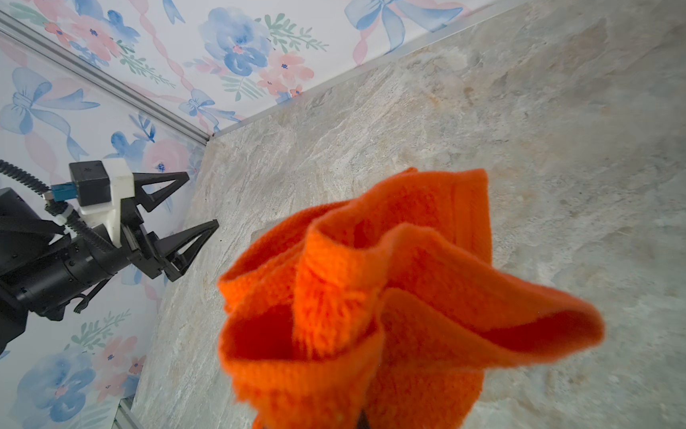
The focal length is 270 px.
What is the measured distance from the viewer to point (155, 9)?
464mm

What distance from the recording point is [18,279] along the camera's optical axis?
25.6cm

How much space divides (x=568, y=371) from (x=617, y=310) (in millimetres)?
62

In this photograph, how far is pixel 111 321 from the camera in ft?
2.087

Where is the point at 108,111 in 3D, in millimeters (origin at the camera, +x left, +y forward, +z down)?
(626, 653, -256)

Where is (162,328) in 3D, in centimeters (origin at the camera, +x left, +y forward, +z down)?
(46.0, 64.4, 26.8)

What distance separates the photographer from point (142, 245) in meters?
0.307

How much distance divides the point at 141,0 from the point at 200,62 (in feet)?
0.446

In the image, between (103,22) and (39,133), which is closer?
(103,22)

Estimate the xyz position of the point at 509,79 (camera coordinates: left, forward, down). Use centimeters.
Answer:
(-20.5, 35.0, -15.7)

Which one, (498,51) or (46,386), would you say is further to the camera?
(46,386)

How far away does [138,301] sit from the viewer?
2.252 feet

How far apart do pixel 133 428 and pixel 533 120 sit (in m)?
0.933

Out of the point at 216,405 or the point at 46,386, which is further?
the point at 46,386

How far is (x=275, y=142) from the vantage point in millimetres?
600

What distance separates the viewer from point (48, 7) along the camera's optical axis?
18.52 inches

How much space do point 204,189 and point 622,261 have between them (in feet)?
2.638

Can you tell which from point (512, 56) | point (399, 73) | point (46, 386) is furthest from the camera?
point (46, 386)

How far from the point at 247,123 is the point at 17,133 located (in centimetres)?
49.1

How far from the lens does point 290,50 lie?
0.520 meters

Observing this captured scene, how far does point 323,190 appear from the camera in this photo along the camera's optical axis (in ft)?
1.551

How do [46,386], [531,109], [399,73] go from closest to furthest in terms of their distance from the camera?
[531,109]
[399,73]
[46,386]

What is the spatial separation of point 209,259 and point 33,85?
21.25 inches
